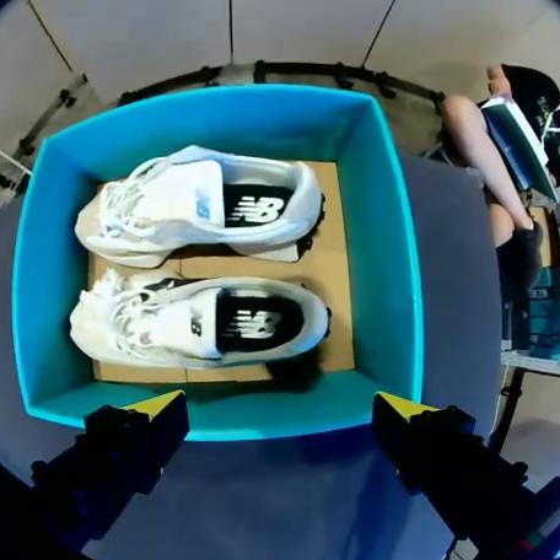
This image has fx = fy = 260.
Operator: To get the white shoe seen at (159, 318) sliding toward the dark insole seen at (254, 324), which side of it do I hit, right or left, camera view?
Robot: Left.
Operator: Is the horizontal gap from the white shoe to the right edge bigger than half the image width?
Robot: Yes.
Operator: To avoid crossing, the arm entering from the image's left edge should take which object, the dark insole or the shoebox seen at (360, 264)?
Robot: The dark insole.
